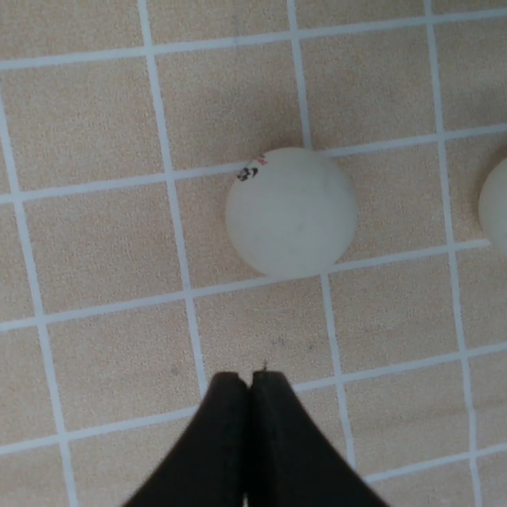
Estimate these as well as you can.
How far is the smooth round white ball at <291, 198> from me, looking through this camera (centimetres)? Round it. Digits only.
18
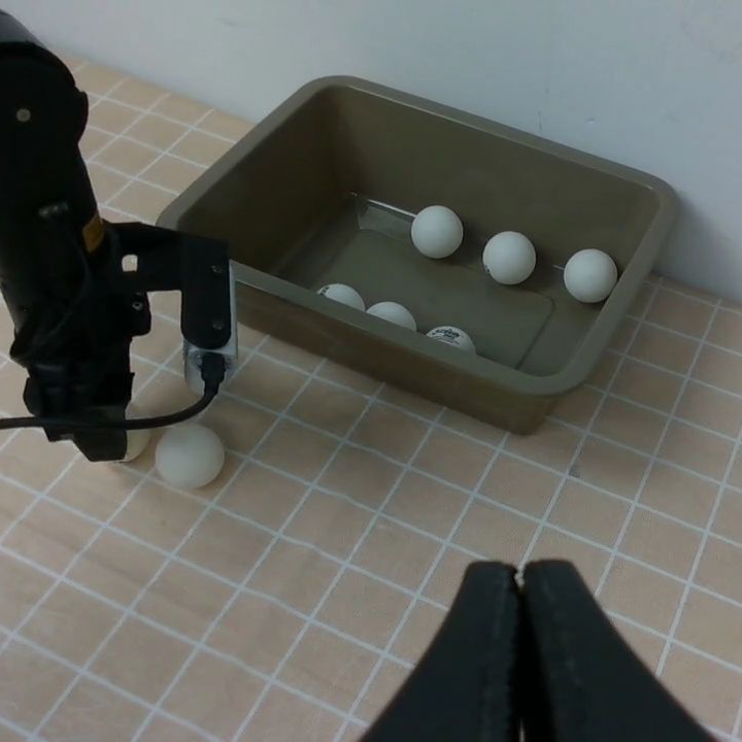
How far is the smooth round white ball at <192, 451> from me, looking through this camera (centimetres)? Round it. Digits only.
57
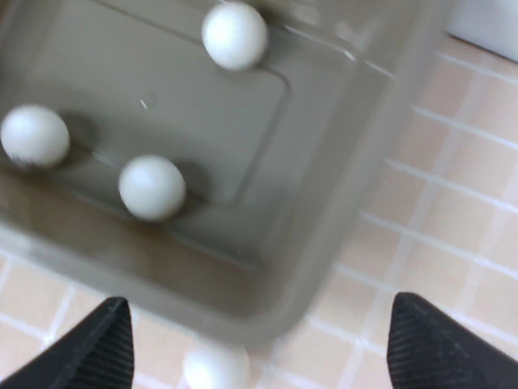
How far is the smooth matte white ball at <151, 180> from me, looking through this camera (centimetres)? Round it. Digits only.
29
